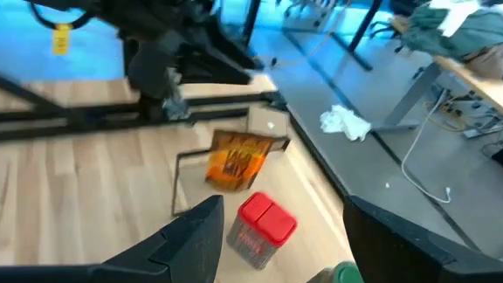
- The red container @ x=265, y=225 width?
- 6.1 centimeters.
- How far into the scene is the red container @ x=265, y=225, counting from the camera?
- 32.0 centimeters.
